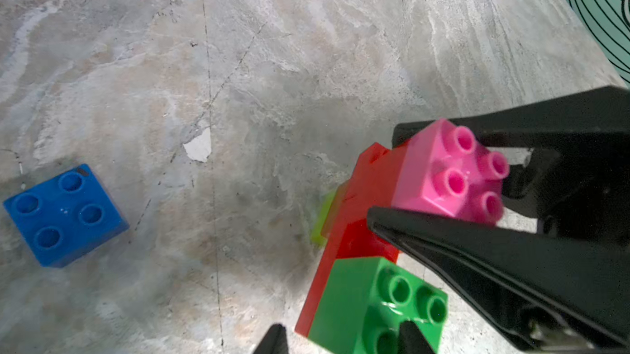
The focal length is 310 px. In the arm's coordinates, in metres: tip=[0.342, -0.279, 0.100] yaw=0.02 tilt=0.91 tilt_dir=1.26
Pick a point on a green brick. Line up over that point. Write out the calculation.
Green brick: pixel (373, 306)
Going straight down, the gripper lands at: (333, 328)
Error right in the picture ≈ 0.009 m
Error up in the picture ≈ 0.007 m
Picture right, in the arm's axes = (cos(yaw), sin(yaw)) = (cos(0.02), sin(0.02)) = (1.000, 0.020)
Picture up, in the arm's axes = (-sin(yaw), cos(yaw)) = (-0.020, 1.000)
Move = error right × picture right + error up × picture up = 0.009 × (1.000, 0.020) + 0.007 × (-0.020, 1.000) = (0.009, 0.007) m
New position = tip + move = (0.342, -0.279) + (0.009, 0.007) = (0.351, -0.272) m
Length of the move = √(0.009² + 0.007²) = 0.011 m
Lined up already (within 0.02 m)? 0.011 < 0.02, so yes
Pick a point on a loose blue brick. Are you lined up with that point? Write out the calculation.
Loose blue brick: pixel (63, 213)
Going straight down, the gripper lands at: (333, 328)
Error right in the picture ≈ -0.104 m
Error up in the picture ≈ 0.041 m
Picture right, in the arm's axes = (cos(yaw), sin(yaw)) = (cos(0.02), sin(0.02)) = (1.000, 0.020)
Picture up, in the arm's axes = (-sin(yaw), cos(yaw)) = (-0.020, 1.000)
Move = error right × picture right + error up × picture up = -0.104 × (1.000, 0.020) + 0.041 × (-0.020, 1.000) = (-0.105, 0.039) m
New position = tip + move = (0.342, -0.279) + (-0.105, 0.039) = (0.237, -0.240) m
Length of the move = √((-0.105)² + 0.039²) = 0.112 m
Lined up (within 0.02 m)? 0.112 ≥ 0.02, so no
